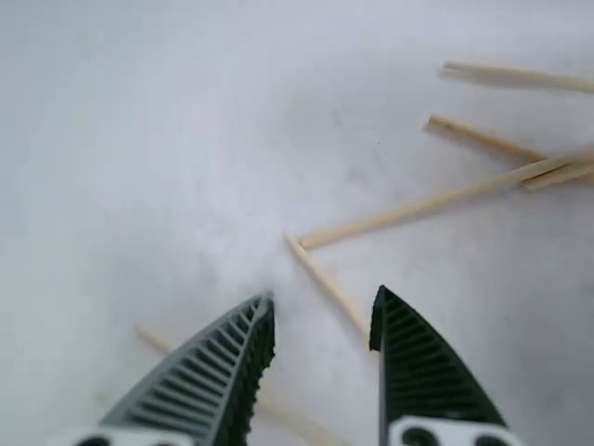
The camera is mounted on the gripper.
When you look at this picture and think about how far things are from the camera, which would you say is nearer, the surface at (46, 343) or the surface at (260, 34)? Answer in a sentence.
Of the two, the surface at (46, 343) and the surface at (260, 34), the one nearest the camera is the surface at (46, 343).
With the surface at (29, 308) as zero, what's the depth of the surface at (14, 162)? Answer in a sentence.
In this image, the surface at (14, 162) is behind the surface at (29, 308) by roughly 0.043 m.
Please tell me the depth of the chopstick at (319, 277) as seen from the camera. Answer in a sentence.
Seen from the camera, the chopstick at (319, 277) lies at a depth of 0.187 m.
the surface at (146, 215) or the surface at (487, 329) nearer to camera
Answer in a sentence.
In the comparison between the surface at (146, 215) and the surface at (487, 329), the closer to the camera is the surface at (487, 329).
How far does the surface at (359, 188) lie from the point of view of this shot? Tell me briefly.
The depth at the surface at (359, 188) is 0.198 m.
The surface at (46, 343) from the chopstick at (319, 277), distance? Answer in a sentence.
A string stretched from the surface at (46, 343) to the chopstick at (319, 277) would measure 0.139 m.
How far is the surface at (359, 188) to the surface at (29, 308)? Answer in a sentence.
Measured point to point, the surface at (359, 188) and the surface at (29, 308) are 0.180 m apart.
